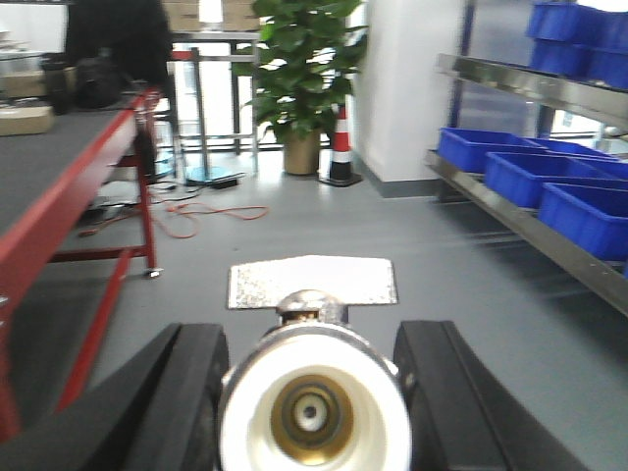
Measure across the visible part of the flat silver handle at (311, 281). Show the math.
Physical size: about 9.3 cm
Edge pixels: (229, 284), (395, 278)
Size in pixels = sqrt((395 - 229)^2 + (284 - 278)^2) = 166 px
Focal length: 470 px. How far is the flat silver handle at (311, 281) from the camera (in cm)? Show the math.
Depth = focal length * physical size / size in pixels = 470 * 9.3 / 166 = 26.3 cm
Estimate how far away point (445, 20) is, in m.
2.748
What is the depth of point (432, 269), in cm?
230.3
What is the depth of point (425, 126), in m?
2.979
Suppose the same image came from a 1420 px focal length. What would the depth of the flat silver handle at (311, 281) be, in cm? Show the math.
Depth = focal length * physical size / size in pixels = 1420 * 9.3 / 166 = 79.6 cm
